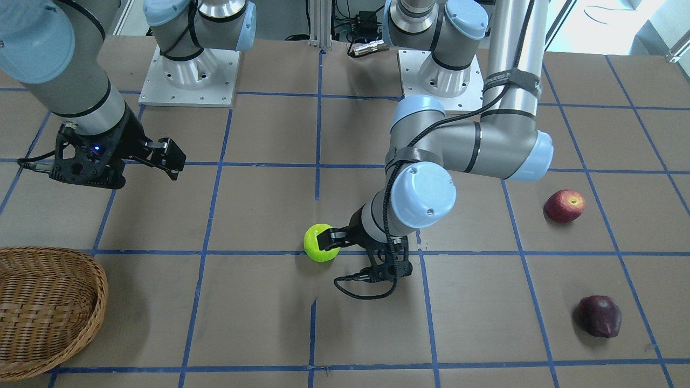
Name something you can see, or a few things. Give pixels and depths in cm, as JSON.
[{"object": "rear aluminium frame post", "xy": [320, 36], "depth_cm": 116.1}]
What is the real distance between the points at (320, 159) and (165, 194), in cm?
38.8
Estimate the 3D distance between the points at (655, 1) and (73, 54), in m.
3.230
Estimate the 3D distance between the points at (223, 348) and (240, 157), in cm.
47.0
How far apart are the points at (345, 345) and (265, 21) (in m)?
2.109
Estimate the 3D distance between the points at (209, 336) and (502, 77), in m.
0.701
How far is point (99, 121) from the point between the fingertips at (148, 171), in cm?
19.8
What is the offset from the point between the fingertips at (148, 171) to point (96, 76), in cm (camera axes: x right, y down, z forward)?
5.8, -9.2, -22.0
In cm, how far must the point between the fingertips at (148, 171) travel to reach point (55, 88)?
26.3
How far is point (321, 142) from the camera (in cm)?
100.6
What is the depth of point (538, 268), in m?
0.861
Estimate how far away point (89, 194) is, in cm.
90.1
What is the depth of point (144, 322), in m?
0.764
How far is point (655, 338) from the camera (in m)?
0.796
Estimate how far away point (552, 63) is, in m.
1.218
